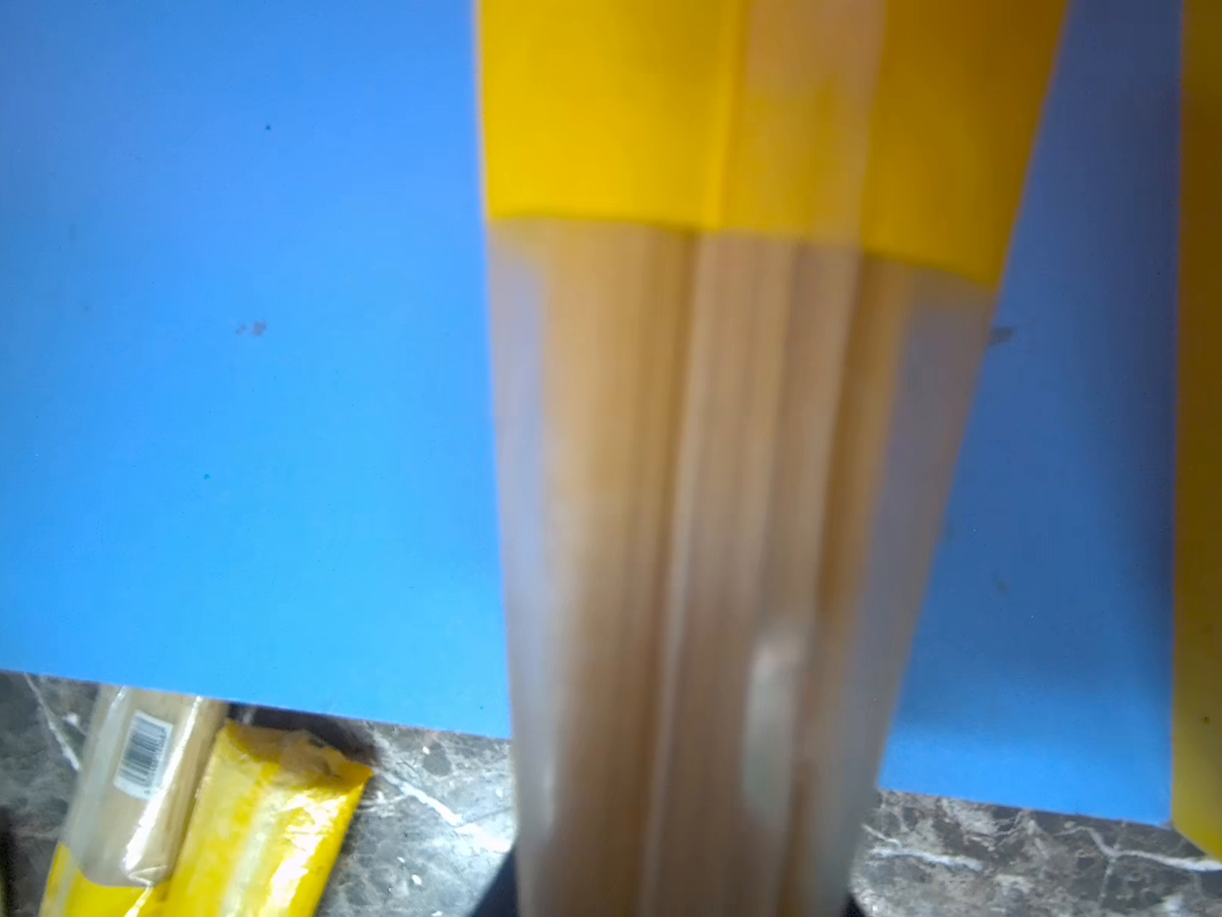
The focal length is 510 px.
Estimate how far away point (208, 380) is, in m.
0.139
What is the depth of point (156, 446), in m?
0.141
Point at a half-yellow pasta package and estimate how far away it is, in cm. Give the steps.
Location: (279, 791)
Opposite edges: (194, 809), (335, 859)
Size in pixels = sqrt((335 - 194)**2 + (859 - 809)**2) = 150 px
True size ~ 8.0 cm
Distance = focal length * true size / size in pixels = 510 * 8.0 / 150 = 27.2 cm
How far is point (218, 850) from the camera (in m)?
0.264
